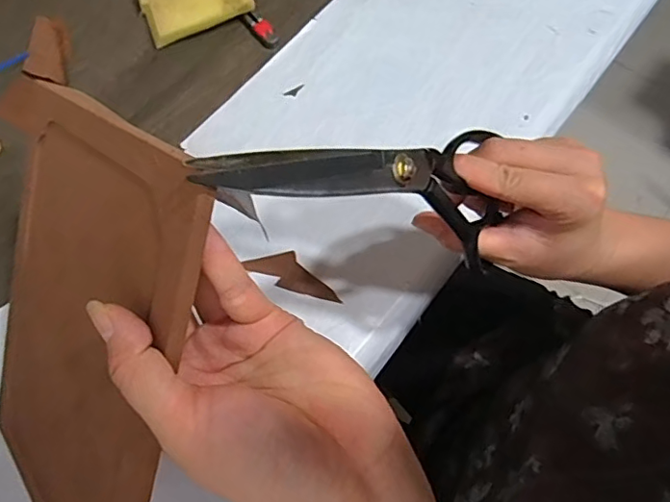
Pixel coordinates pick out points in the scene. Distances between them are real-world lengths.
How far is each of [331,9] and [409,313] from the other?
322 millimetres

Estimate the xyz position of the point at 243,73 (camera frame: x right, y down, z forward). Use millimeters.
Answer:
(-92, -174, 532)

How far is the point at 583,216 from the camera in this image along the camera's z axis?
310 millimetres

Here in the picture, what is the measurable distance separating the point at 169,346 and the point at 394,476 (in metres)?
0.096

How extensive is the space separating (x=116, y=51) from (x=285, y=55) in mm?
171

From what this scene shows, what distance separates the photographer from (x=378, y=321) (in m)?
0.448

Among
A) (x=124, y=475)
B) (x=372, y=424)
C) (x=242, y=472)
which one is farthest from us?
(x=124, y=475)

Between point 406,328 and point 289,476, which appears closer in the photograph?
point 289,476

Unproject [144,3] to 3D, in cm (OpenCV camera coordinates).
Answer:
(-19.6, -25.4, 54.5)

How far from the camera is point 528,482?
12.54 inches

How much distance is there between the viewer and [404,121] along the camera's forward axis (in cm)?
52.3

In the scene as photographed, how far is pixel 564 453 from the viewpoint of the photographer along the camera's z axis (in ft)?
1.007

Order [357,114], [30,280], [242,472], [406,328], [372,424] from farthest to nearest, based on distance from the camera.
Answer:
[357,114] → [406,328] → [30,280] → [372,424] → [242,472]

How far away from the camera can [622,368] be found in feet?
1.029

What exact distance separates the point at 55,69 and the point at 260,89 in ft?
0.672

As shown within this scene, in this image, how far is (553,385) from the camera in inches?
13.89

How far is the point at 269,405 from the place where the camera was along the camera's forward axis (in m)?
0.195

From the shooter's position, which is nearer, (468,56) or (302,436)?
(302,436)

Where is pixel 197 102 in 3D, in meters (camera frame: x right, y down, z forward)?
(-0.134, -0.144, 0.520)

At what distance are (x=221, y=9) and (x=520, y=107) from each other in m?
0.302

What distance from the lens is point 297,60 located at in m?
0.540

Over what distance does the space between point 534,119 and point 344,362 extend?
0.395 metres

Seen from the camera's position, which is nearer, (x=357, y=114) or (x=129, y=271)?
(x=129, y=271)
